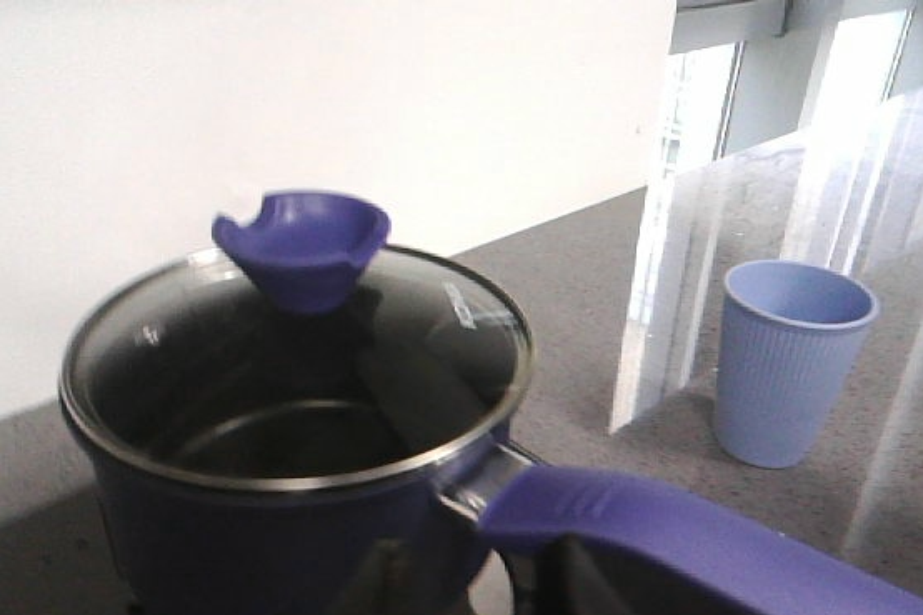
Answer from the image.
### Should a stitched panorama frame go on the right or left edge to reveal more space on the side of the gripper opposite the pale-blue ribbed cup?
Left.

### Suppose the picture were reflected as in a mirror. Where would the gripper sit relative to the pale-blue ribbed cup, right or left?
Right.

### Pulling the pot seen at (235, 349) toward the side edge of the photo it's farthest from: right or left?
Right.

